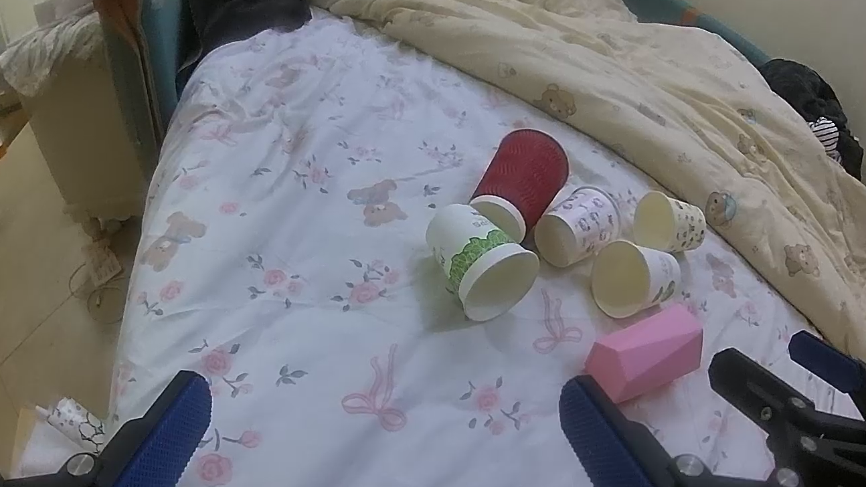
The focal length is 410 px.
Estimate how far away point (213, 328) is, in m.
0.282
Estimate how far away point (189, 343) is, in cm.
26.7
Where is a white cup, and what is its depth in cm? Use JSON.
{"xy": [583, 220], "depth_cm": 34.8}
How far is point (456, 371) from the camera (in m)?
0.299
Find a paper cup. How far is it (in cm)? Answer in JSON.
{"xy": [490, 271], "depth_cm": 29.2}
